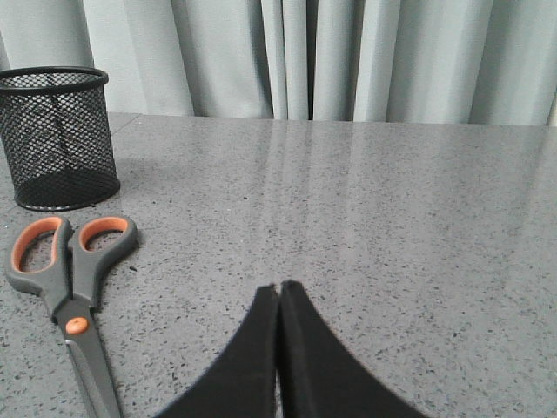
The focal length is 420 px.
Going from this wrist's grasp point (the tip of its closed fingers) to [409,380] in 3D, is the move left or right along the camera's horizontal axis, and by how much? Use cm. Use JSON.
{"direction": "right", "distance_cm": 5.8}

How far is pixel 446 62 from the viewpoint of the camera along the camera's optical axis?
0.57 meters

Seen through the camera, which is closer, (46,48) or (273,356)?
(273,356)

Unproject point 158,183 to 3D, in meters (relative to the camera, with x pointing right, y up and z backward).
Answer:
(-0.114, 0.016, -0.397)

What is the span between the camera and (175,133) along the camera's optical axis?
0.53 meters

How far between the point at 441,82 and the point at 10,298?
543 millimetres

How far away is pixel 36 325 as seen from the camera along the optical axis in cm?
22.8

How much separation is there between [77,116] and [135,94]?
0.30 metres

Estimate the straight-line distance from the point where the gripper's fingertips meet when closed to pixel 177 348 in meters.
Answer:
0.12

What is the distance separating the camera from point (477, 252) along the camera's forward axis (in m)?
0.30

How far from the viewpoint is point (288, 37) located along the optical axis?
0.56 metres

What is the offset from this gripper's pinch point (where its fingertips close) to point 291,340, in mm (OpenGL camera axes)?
(1, 4, 33)

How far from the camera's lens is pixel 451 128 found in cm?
57.3

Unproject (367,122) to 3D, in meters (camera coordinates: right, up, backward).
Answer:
(0.119, 0.108, -0.593)

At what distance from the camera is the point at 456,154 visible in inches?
18.87

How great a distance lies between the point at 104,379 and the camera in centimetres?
19.2

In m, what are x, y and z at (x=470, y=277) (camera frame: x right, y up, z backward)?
(0.119, -0.049, -0.271)

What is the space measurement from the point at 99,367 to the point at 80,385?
0.01 meters

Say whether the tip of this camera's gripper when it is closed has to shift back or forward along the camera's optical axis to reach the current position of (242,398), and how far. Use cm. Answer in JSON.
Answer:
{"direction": "back", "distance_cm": 5.2}

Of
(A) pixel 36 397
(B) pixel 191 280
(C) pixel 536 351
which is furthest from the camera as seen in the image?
(B) pixel 191 280

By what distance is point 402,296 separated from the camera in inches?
9.93

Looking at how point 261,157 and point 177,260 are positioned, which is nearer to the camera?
point 177,260

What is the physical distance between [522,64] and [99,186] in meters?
0.54

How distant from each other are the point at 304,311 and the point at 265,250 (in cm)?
20.2

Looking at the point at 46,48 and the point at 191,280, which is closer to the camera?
the point at 191,280

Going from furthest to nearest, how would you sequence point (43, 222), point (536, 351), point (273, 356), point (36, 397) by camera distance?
point (43, 222), point (536, 351), point (36, 397), point (273, 356)

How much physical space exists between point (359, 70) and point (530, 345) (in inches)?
17.54
